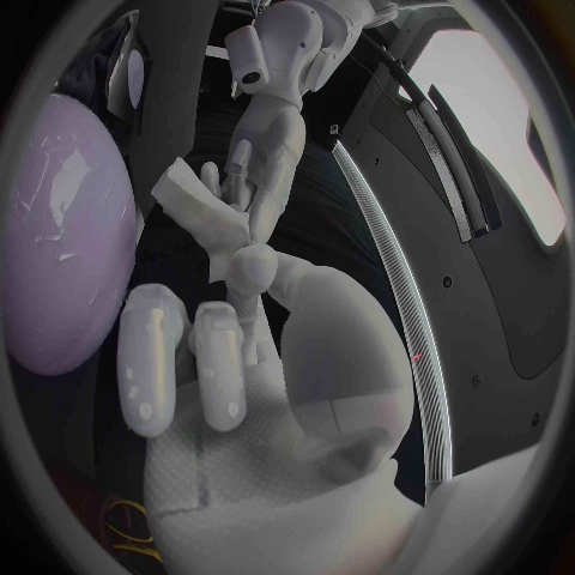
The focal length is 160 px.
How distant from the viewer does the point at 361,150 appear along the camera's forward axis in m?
2.007

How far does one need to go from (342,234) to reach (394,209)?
2.830ft

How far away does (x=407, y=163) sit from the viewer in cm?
132.8

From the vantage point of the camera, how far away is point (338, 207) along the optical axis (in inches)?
61.07

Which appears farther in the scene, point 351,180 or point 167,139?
point 351,180

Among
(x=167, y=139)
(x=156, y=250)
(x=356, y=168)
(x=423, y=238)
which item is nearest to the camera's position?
(x=167, y=139)

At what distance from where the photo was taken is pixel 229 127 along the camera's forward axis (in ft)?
4.003

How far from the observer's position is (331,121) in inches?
89.49

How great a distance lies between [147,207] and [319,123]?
3124mm

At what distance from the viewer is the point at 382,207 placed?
1675 millimetres

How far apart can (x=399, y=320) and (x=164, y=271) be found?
68.29 inches

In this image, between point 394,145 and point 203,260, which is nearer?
point 203,260

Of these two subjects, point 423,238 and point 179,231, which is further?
point 423,238

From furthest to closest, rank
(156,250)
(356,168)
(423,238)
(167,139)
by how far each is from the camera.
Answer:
(356,168) → (423,238) → (156,250) → (167,139)

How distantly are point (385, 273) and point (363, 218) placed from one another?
64.0cm

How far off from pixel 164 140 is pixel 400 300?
1.764m

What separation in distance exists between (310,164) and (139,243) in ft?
6.130

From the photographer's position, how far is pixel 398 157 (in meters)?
1.439

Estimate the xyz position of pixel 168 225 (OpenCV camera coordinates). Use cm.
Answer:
(-55.8, -24.0, 64.7)

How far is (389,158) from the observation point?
155.3 centimetres

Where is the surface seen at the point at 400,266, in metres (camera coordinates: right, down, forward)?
(1.179, -0.167, 1.353)

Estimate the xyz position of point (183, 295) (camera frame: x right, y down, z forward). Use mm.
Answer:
(-398, 26, 577)

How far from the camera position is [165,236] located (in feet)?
2.042
